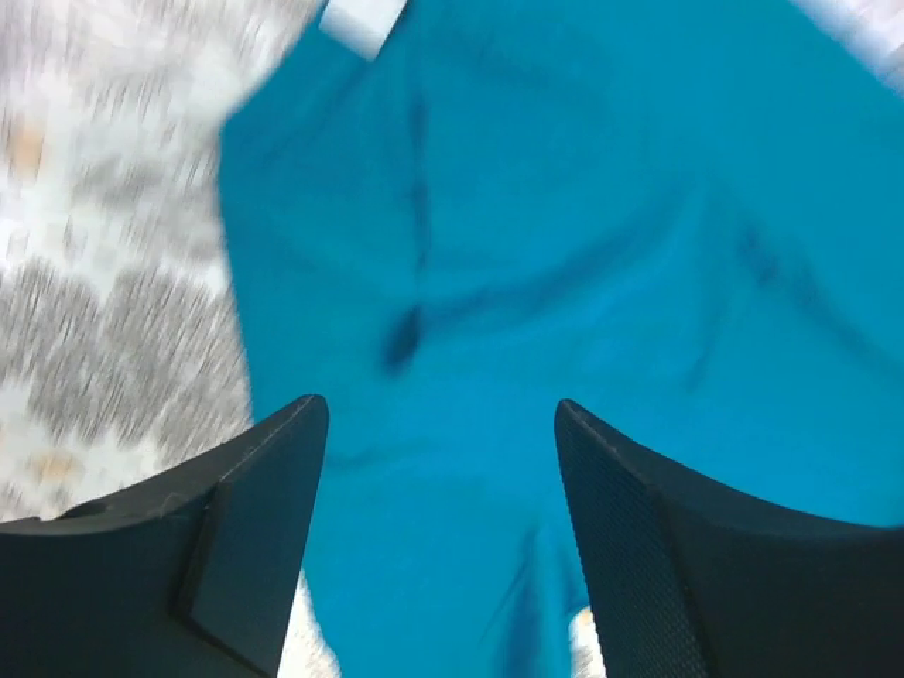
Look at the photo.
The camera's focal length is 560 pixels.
Is moving the gripper left a move away from the white label at column 362, row 24?
A: No B: Yes
Answer:
A
To get the cloth at column 626, row 208 over to the white label at column 362, row 24, would it have to go right or left in the image?
A: right B: left
Answer:
B
Relative to where the white label at column 362, row 24 is in the frame, is the cloth at column 626, row 208 up or down?
A: down B: up
Answer:
A
